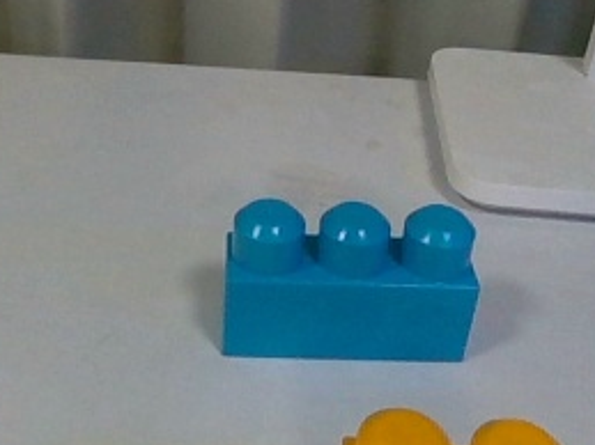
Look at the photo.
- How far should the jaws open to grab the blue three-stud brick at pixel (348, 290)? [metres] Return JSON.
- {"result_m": 0.062}
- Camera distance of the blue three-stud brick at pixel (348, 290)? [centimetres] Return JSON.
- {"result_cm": 33.9}
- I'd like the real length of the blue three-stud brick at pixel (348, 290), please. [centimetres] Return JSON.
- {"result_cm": 9.4}
